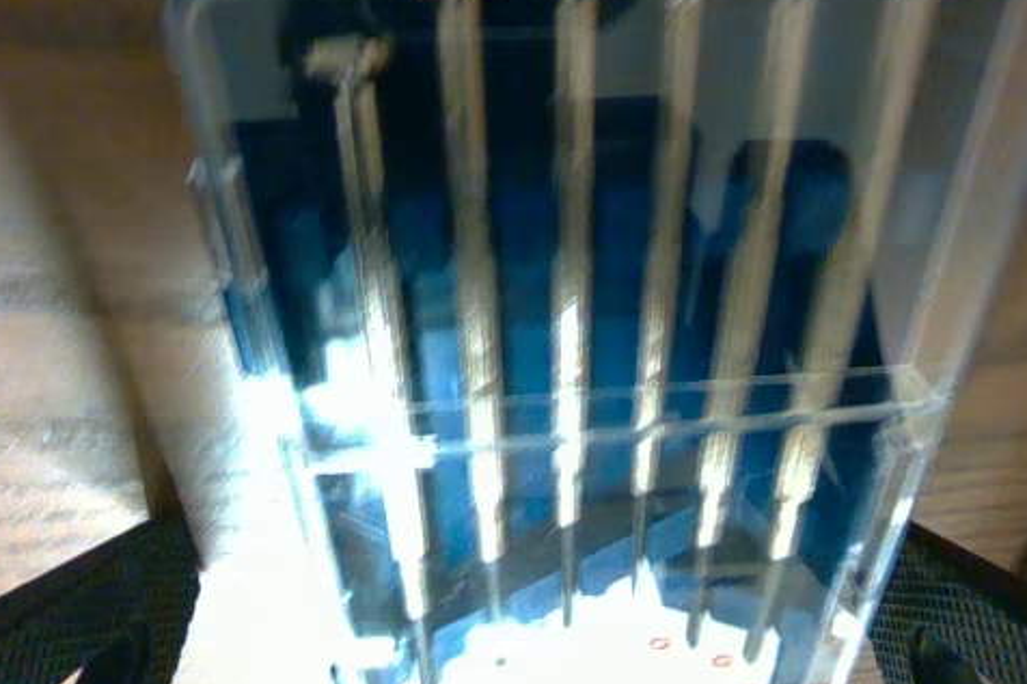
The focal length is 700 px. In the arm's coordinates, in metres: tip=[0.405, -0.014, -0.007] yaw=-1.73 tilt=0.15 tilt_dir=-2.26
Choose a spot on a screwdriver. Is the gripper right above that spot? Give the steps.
Screwdriver: pixel (346, 59)
Spot straight below the gripper: (511, 530)
Offset right in the picture ≈ -0.016 m
Offset up in the picture ≈ 0.066 m
Picture right, in the arm's axes = (cos(yaw), sin(yaw)) = (cos(-1.73), sin(-1.73)) = (-0.159, -0.987)
Picture up, in the arm's axes = (-sin(yaw), cos(yaw)) = (0.987, -0.159)
Move = offset right · picture right + offset up · picture up = -0.016 · (-0.159, -0.987) + 0.066 · (0.987, -0.159) = (0.068, 0.005) m
New position = tip + move = (0.405, -0.014) + (0.068, 0.005) = (0.473, -0.009) m
Distance to move = √(0.068² + 0.005²) = 0.068 m
Lined up (within 0.02 m)? 0.068 ≥ 0.02, so no
